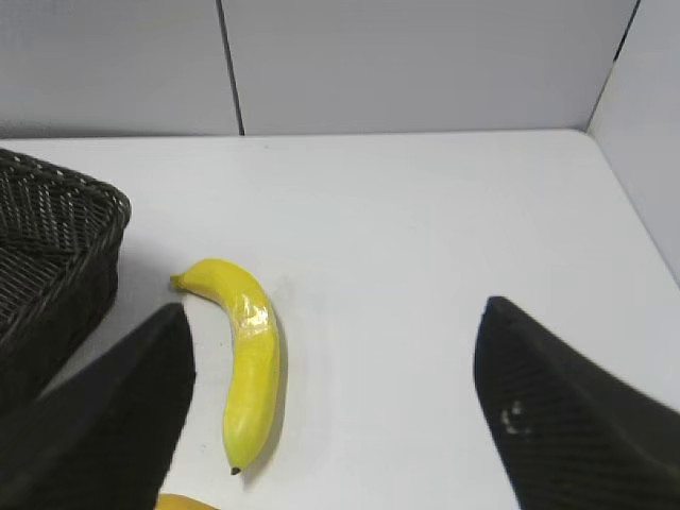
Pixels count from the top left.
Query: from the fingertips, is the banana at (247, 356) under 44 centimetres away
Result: yes
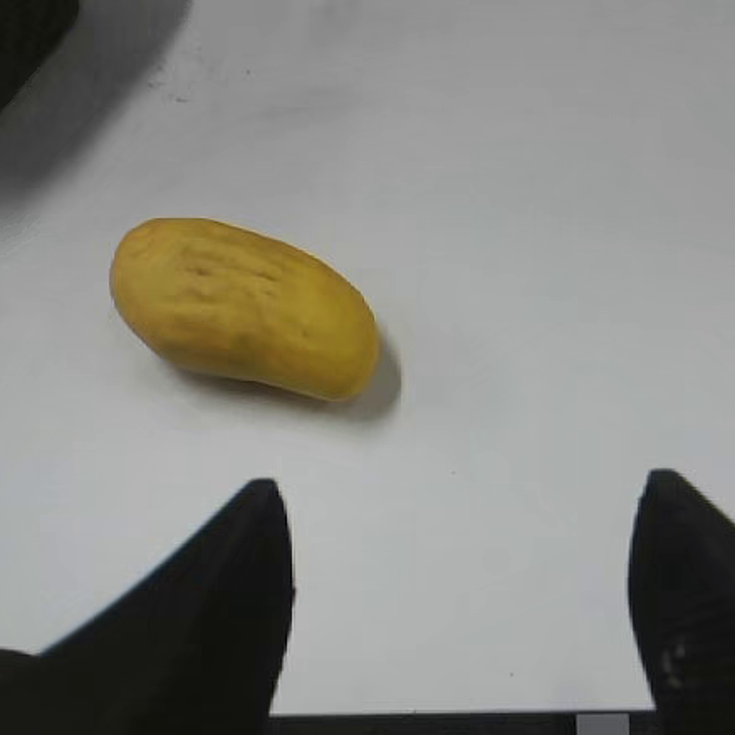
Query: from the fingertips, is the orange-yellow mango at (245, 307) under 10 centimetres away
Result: no
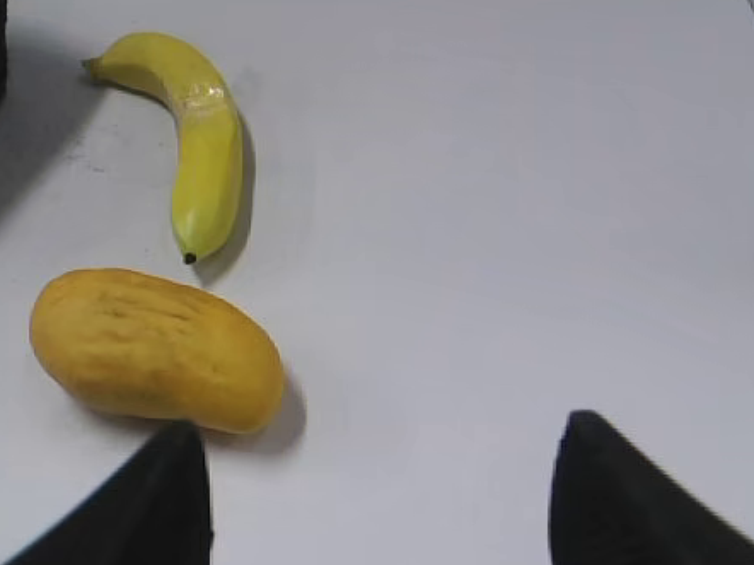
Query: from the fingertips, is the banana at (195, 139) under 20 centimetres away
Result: no
